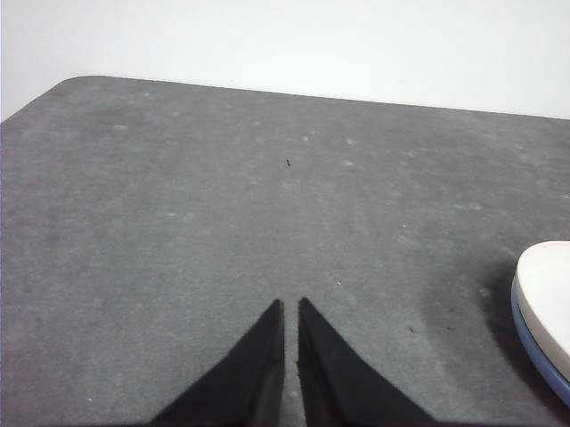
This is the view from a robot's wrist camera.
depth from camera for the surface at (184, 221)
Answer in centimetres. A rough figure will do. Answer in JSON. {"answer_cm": 37}
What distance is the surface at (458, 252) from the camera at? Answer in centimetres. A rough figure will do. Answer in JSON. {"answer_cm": 37}
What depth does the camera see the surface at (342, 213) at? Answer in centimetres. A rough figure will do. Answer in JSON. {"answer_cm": 41}
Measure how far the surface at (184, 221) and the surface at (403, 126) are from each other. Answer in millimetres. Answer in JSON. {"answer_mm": 419}
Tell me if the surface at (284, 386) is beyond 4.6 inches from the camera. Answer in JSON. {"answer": true}
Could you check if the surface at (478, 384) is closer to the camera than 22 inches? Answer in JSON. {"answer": true}
